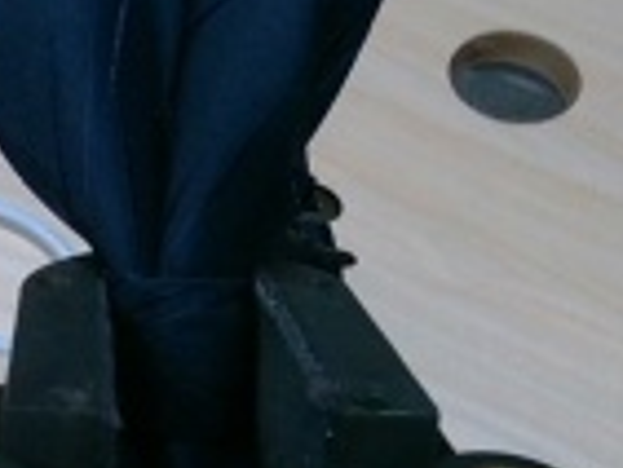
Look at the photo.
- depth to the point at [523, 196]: 37.1cm.
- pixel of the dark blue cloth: [161, 33]
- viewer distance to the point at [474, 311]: 34.3cm.
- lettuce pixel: Lettuce not visible.
